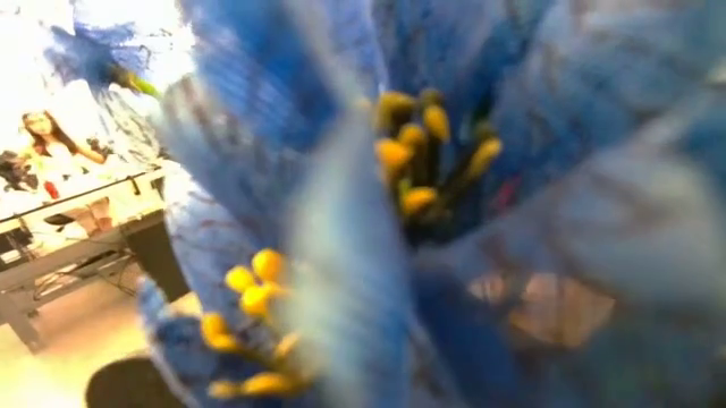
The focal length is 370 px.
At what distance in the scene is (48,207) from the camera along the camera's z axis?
2167mm

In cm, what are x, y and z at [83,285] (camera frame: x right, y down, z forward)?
(-183.4, 50.5, 235.9)

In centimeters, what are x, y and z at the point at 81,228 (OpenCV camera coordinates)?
(-183.7, 13.6, 234.5)

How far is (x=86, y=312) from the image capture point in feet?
7.969

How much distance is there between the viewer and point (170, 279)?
8.007 feet

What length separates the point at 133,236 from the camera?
91.51 inches

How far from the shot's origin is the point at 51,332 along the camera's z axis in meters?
2.296

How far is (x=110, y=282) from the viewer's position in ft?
8.569

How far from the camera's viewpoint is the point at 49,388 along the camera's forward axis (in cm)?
189.7

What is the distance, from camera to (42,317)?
8.013 ft

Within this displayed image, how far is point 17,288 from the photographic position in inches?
84.36
